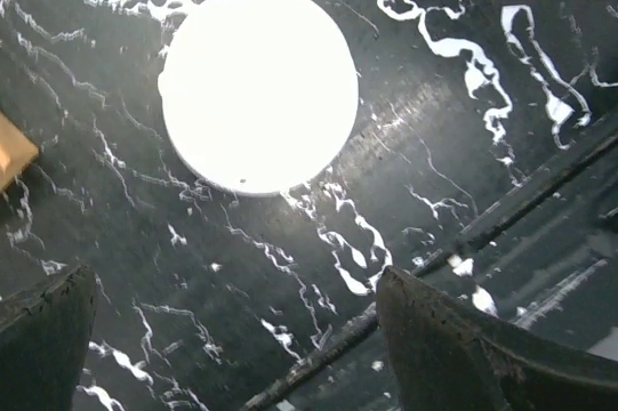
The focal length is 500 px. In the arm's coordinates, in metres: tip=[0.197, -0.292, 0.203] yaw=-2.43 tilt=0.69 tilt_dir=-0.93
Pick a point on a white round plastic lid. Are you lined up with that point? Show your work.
White round plastic lid: pixel (256, 81)
Spot straight below the gripper: (224, 188)
Gap right in the picture ≈ 0.012 m
Gap up in the picture ≈ 0.062 m
Picture right, in the arm's axes = (cos(yaw), sin(yaw)) = (cos(-2.43), sin(-2.43)) = (-0.757, -0.653)
Picture up, in the arm's axes = (-sin(yaw), cos(yaw)) = (0.653, -0.757)
Move = gap right × picture right + gap up × picture up = 0.012 × (-0.757, -0.653) + 0.062 × (0.653, -0.757) = (0.031, -0.055) m
Target = tip + move = (0.197, -0.292) + (0.031, -0.055) = (0.228, -0.347) m
Length of the move = √(0.031² + (-0.055)²) = 0.063 m
Lined up (within 0.02 m)? 0.063 ≥ 0.02, so no
